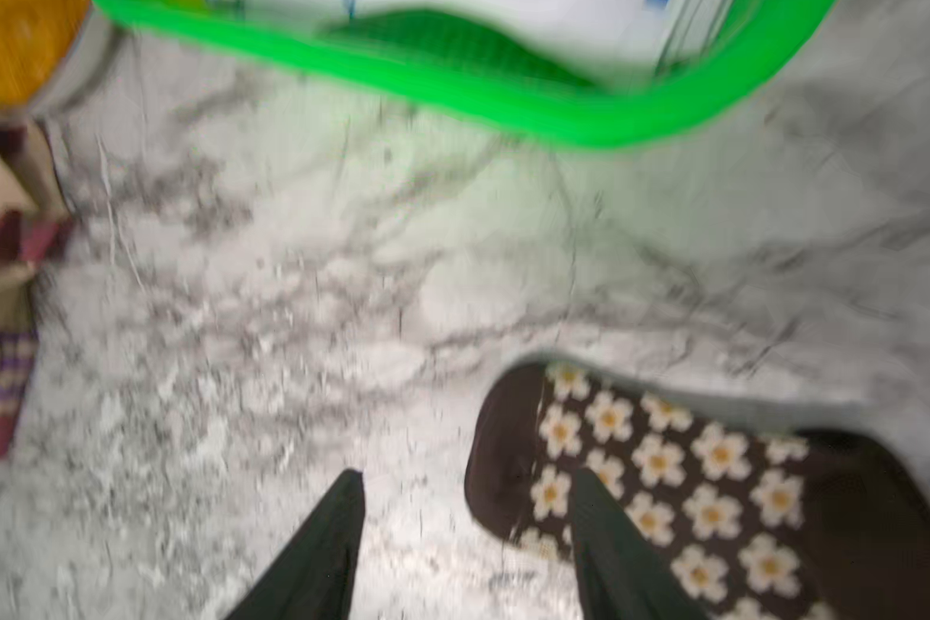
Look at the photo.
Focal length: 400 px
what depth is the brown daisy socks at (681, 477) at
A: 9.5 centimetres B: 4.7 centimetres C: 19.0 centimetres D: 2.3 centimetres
C: 19.0 centimetres
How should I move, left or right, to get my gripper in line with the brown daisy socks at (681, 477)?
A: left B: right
B: right
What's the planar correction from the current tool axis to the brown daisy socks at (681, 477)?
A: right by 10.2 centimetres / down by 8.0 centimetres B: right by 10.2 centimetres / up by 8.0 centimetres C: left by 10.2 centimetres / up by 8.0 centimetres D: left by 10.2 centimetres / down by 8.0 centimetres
A: right by 10.2 centimetres / down by 8.0 centimetres
